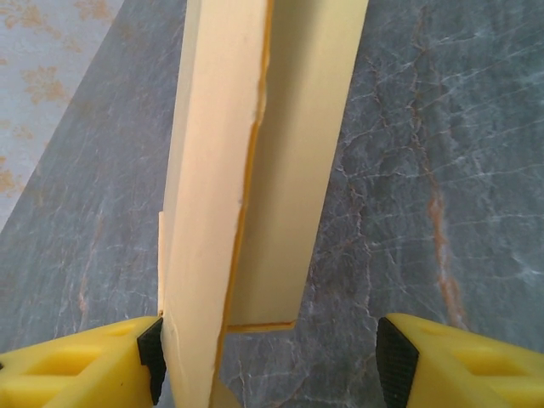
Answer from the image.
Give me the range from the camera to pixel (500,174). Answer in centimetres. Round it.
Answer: about 13 centimetres
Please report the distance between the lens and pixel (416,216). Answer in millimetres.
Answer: about 139 millimetres
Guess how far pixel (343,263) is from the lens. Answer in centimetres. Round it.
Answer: about 15 centimetres
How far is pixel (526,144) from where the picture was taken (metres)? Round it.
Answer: about 0.13 metres
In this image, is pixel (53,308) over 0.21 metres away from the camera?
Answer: yes
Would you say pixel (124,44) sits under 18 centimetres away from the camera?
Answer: no
